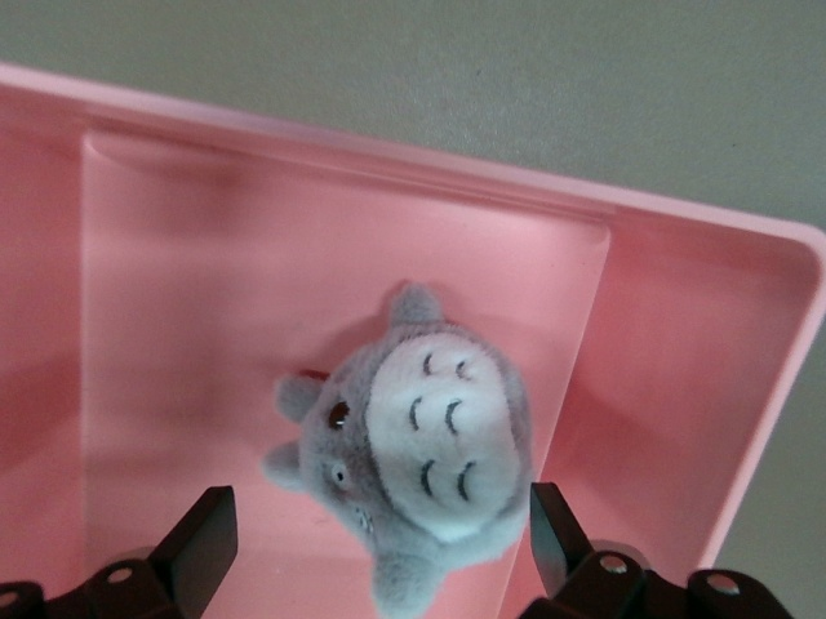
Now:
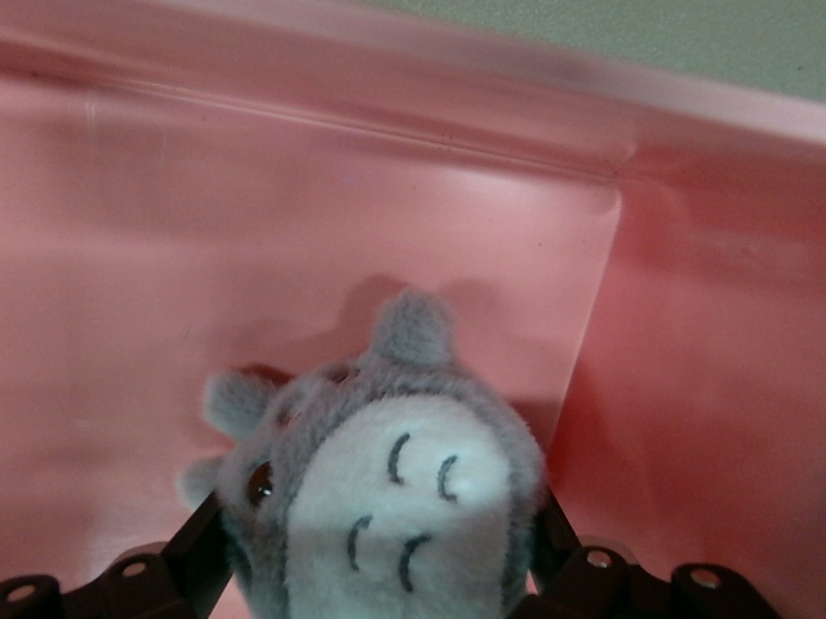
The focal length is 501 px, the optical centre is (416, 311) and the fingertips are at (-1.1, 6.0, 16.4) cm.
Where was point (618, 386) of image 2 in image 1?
[615, 364]
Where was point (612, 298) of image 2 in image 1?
[605, 302]
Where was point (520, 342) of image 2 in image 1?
[538, 333]
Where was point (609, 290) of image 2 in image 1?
[603, 297]
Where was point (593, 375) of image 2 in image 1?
[592, 357]
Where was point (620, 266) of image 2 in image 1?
[611, 280]
